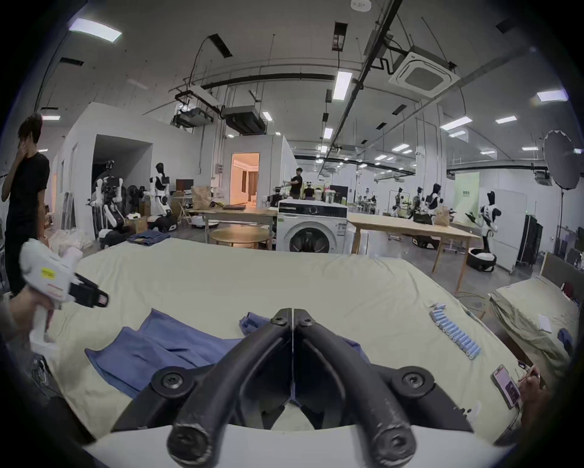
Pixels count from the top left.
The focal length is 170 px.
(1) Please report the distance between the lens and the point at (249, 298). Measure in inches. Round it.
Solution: It's about 22 inches away.
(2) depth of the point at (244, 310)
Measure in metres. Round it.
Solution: It's roughly 0.49 metres from the lens.
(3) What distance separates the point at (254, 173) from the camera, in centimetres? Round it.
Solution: 649 centimetres from the camera.
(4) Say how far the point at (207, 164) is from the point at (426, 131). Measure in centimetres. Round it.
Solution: Estimated: 817 centimetres.
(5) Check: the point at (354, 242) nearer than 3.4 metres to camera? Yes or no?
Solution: Yes
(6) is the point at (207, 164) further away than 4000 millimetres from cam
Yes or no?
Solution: Yes
